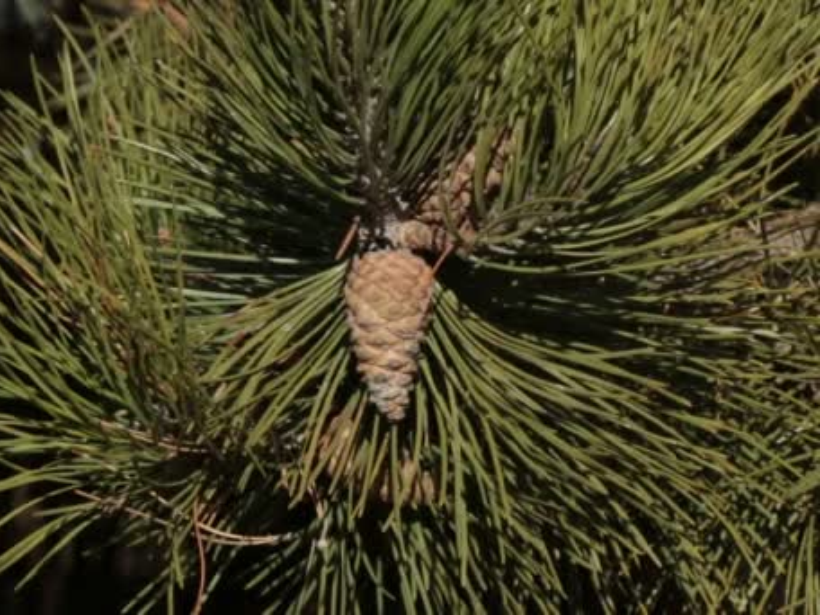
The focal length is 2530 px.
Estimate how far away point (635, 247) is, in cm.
94.0
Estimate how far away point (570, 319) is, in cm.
96.7
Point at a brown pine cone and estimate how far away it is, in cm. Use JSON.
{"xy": [389, 322], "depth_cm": 95.2}
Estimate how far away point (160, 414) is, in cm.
97.7
